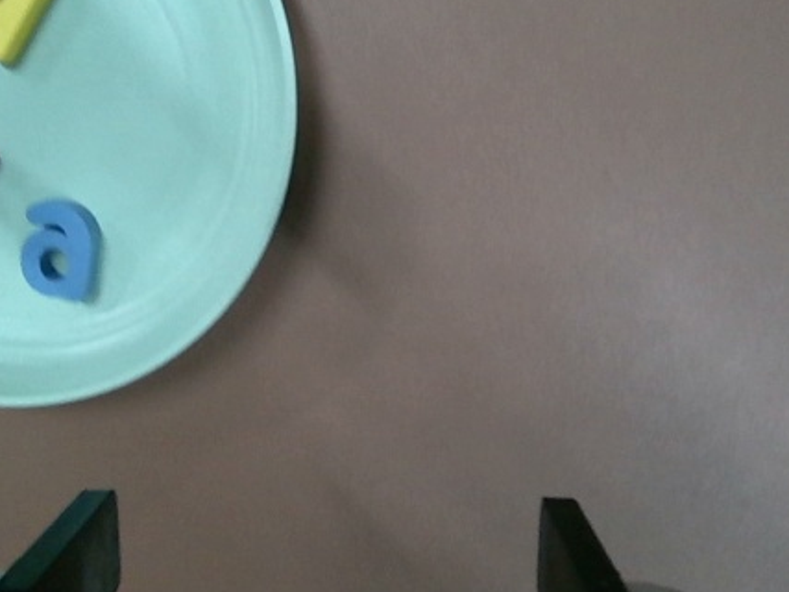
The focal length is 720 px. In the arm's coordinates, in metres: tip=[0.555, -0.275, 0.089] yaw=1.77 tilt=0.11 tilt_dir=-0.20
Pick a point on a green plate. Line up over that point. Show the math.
Green plate: pixel (145, 106)
Going straight down, the gripper lands at: (358, 384)
Offset right in the image ≈ -0.067 m
Offset up in the image ≈ 0.100 m
Image right, in the arm's axes = (cos(yaw), sin(yaw)) = (cos(1.77), sin(1.77)) = (-0.198, 0.980)
Image up, in the arm's axes = (-sin(yaw), cos(yaw)) = (-0.980, -0.198)
Move = offset right × image right + offset up × image up = -0.067 × (-0.198, 0.980) + 0.100 × (-0.980, -0.198) = (-0.085, -0.085) m
Goal = tip + move = (0.555, -0.275) + (-0.085, -0.085) = (0.470, -0.360) m
Length of the move = √((-0.085)² + (-0.085)²) = 0.120 m
Lined up to begin with (within 0.02 m)? 0.120 ≥ 0.02, so no
